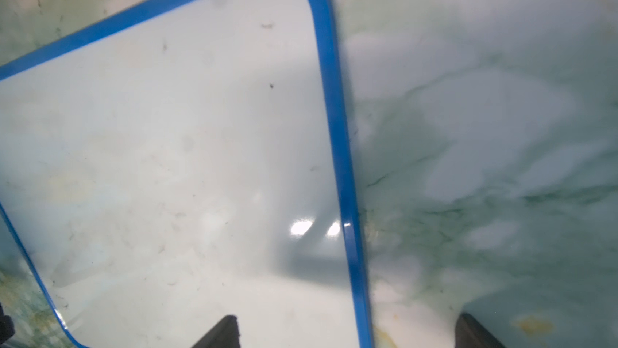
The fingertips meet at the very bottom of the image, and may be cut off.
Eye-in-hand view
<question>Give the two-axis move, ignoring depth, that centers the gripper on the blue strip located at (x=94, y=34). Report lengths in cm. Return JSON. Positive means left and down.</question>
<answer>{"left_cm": 11.3, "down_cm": -9.7}</answer>
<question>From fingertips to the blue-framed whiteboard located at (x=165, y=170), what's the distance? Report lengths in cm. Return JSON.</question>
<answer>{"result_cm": 10.9}</answer>
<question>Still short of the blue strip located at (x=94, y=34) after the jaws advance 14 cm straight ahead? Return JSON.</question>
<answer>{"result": false}</answer>
